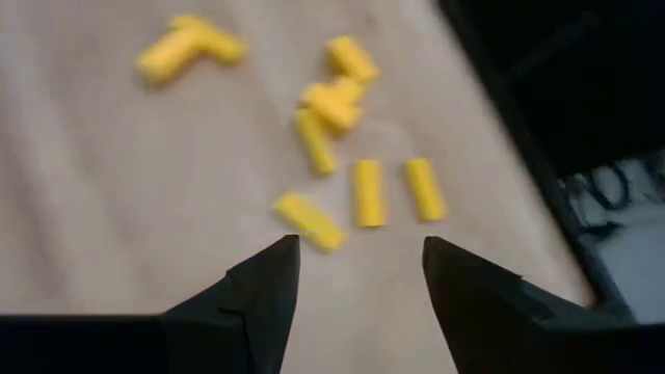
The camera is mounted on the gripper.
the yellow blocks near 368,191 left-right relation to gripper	Right.
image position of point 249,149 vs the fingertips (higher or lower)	Higher.
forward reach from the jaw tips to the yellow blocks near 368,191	26cm.
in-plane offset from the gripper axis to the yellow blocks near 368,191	Right: 3cm / down: 8cm.
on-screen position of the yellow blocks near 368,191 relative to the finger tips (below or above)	Above.
